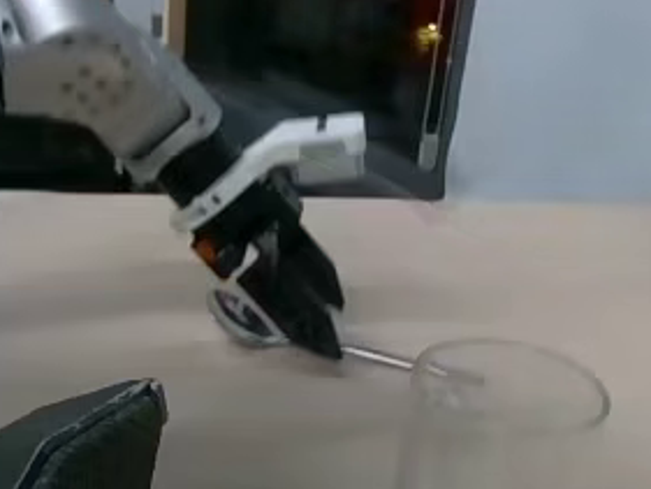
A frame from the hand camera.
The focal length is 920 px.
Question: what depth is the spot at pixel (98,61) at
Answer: It's about 17.2 inches away.

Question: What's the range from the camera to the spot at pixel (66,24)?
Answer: Looks like 16.6 inches.

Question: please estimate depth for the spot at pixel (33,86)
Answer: The spot at pixel (33,86) sits about 16.8 inches away.

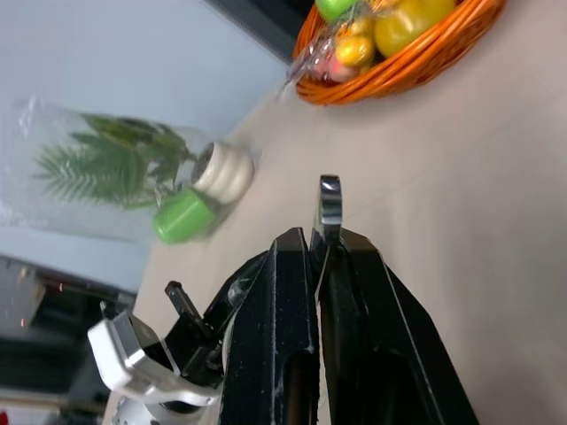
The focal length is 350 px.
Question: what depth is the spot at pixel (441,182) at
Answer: It's about 11.1 inches away.

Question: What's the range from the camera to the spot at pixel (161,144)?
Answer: Looks like 19.6 inches.

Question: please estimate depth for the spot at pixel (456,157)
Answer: The spot at pixel (456,157) sits about 11.0 inches away.

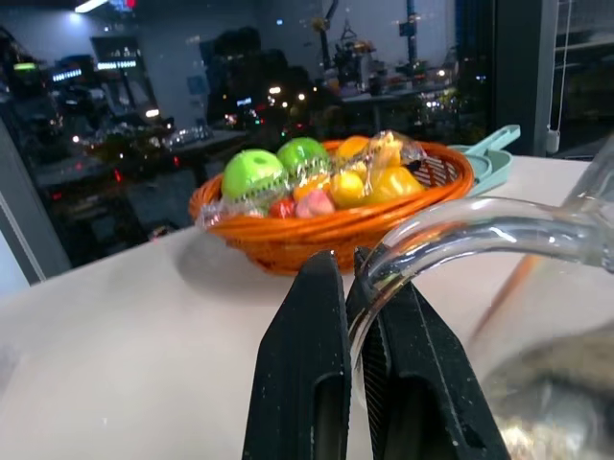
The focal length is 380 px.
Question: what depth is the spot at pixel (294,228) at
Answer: It's about 10.6 inches away.

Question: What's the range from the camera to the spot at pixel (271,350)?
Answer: Looks like 2.5 inches.

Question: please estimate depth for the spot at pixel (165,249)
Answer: The spot at pixel (165,249) sits about 17.7 inches away.

